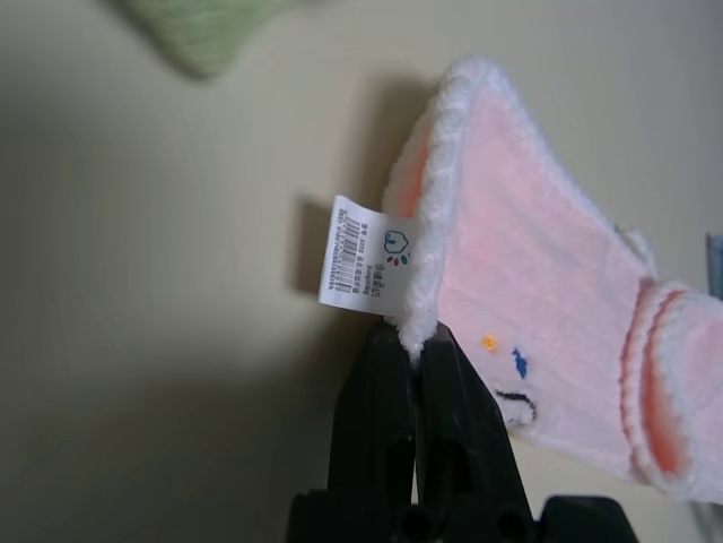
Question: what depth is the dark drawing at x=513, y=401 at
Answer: Depth: 16.8 centimeters.

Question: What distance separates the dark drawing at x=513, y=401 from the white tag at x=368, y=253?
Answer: 9.0 centimeters or so.

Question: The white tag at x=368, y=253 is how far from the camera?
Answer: About 12.1 centimeters from the camera.

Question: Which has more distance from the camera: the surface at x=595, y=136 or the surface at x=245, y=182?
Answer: That would be the surface at x=595, y=136.

